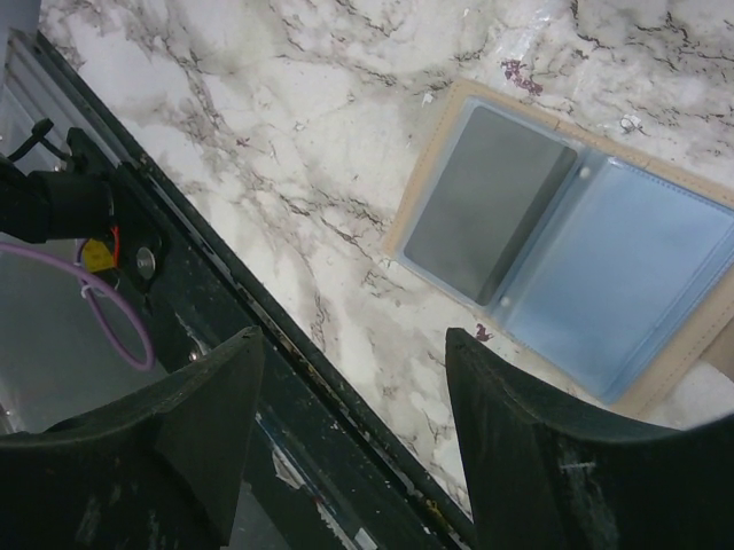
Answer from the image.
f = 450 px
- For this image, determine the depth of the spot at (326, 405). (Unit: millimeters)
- 324 mm
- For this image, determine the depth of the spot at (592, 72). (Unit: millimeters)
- 198 mm
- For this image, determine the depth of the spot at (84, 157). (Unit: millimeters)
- 461 mm
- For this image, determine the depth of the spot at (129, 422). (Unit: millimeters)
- 74 mm
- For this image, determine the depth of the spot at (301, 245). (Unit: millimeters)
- 312 mm
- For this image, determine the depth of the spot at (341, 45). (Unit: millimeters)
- 273 mm
